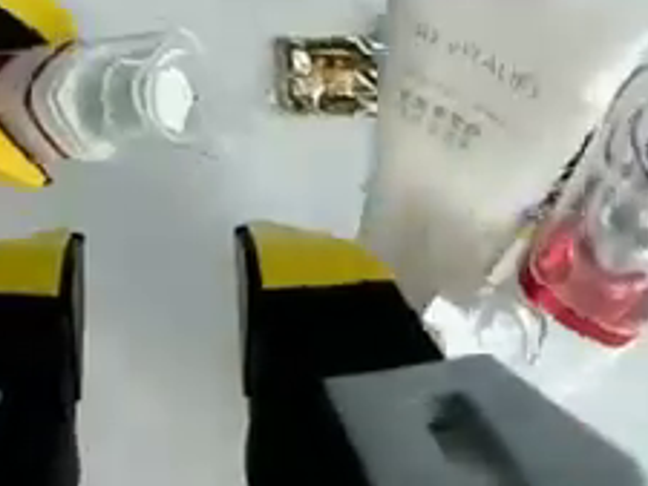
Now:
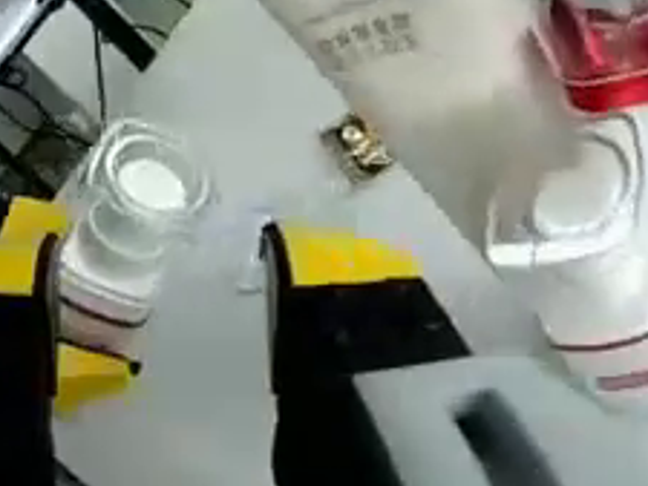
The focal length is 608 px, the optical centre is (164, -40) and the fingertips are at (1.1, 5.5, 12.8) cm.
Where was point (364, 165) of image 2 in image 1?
[294, 96]
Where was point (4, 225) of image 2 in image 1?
out of view
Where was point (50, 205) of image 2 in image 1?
out of view
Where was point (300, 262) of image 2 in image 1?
[271, 266]
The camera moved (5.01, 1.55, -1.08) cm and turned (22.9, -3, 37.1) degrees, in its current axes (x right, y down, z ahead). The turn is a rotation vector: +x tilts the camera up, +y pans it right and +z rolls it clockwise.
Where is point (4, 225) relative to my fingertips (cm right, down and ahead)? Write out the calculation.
Same point in image 1: out of view, so can't triangulate
Depth ≈ 17.4 cm
Right of the camera ≈ -5.1 cm
Down from the camera ≈ 8.4 cm
Offset = (right, down, depth) - fingertips = (-5.1, 8.4, 17.4) - (1.1, 5.5, 12.8) = (-6.2, 2.9, 4.6) cm
Is that point where the fingertips would close? no
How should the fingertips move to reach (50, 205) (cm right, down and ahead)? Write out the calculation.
Same point in image 1: out of view, so can't triangulate
Depth ≈ 18.1 cm
Right of the camera ≈ -3.7 cm
Down from the camera ≈ 7.9 cm
Offset = (right, down, depth) - fingertips = (-3.7, 7.9, 18.1) - (1.1, 5.5, 12.8) = (-4.8, 2.4, 5.3) cm
Is that point where the fingertips would close? no
